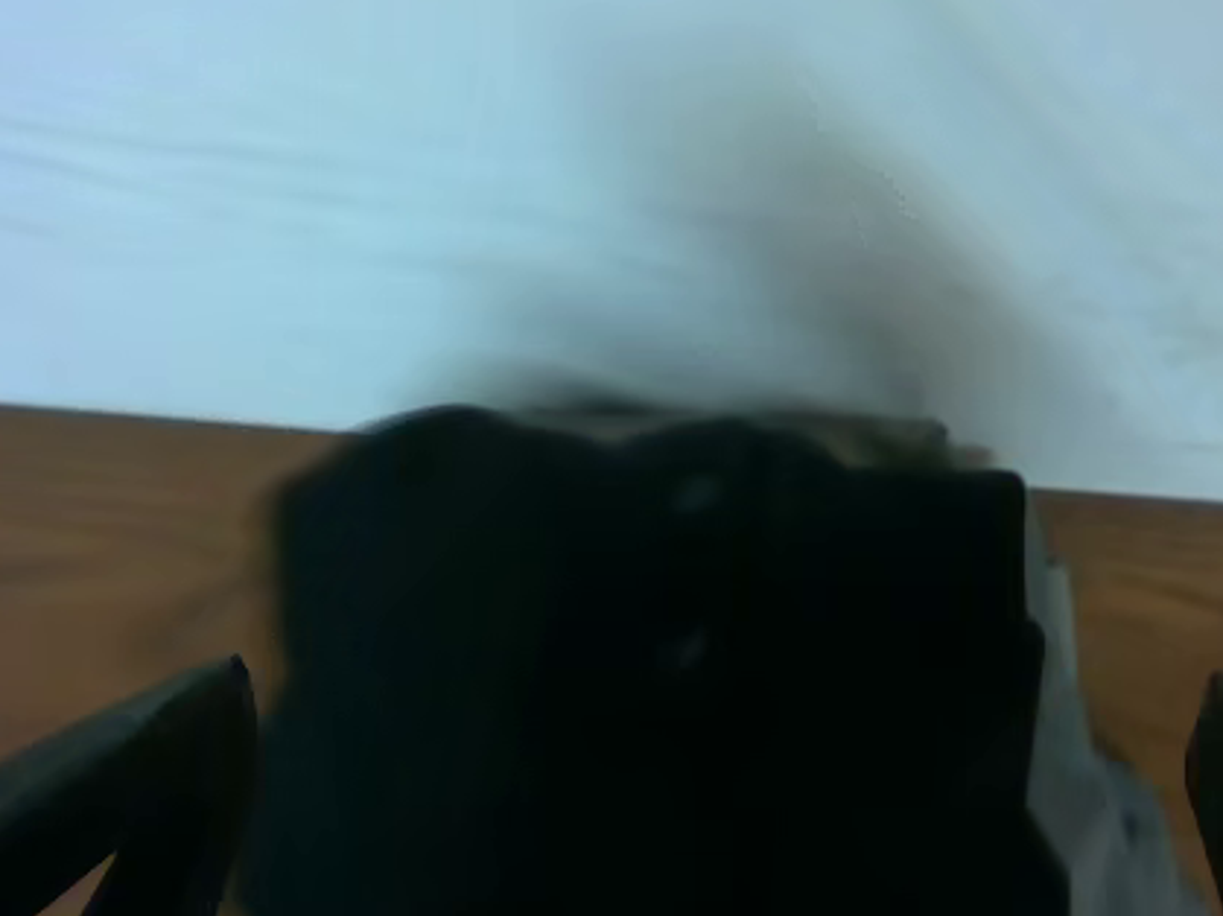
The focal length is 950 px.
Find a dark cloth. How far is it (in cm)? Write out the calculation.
Position in the image: (664, 649)
Edges: (289, 666), (1039, 664)
Size in the image = sqrt((1039 - 289)^2 + (666 - 664)^2) = 750 px
Physical size: about 19.6 cm
Depth = focal length * physical size / size in the image = 950 * 19.6 / 750 = 24.8 cm
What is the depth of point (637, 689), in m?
0.232
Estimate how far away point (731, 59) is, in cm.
24.8
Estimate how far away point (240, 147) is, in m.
0.269
